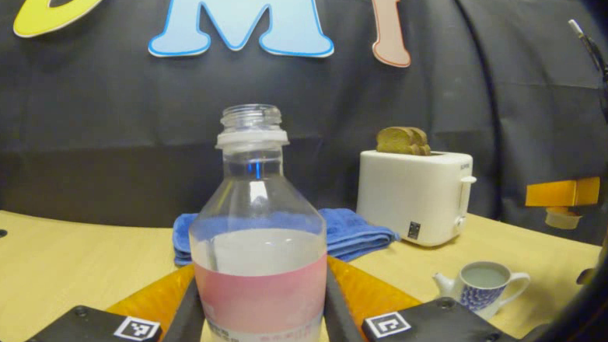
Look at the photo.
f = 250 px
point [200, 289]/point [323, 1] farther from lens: point [323, 1]
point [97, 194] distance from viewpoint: 34.9 centimetres
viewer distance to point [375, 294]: 9.7 centimetres
